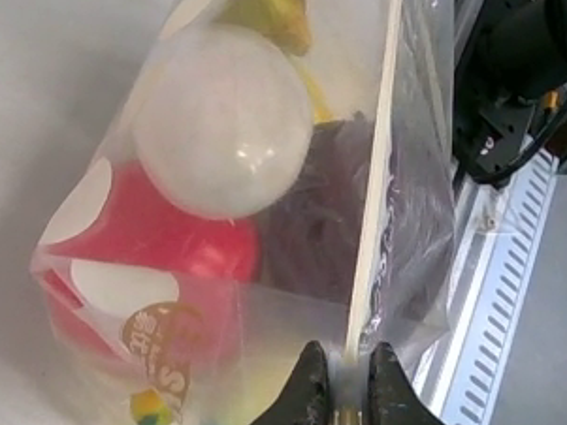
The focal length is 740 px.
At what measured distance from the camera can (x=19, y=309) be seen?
0.315m

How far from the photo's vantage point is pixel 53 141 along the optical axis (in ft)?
1.135

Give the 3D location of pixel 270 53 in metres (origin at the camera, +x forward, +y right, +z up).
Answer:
(0.226, -0.003, 0.047)

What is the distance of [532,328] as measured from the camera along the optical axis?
487 mm

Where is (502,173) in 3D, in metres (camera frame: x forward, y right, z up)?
(0.496, 0.150, 0.027)

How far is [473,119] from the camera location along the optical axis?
0.501 metres

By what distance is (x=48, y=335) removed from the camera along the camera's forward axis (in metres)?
0.318

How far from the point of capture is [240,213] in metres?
0.212

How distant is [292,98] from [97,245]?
7.2 centimetres

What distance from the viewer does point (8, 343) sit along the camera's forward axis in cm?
30.9

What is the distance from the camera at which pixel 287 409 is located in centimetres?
10.6

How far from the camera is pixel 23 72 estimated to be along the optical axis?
34.8 centimetres

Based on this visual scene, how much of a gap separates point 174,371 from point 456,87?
0.352 meters

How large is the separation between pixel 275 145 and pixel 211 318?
0.170ft

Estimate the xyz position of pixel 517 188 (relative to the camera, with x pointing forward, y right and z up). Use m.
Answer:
(0.520, 0.169, 0.017)

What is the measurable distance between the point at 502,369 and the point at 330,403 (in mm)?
384
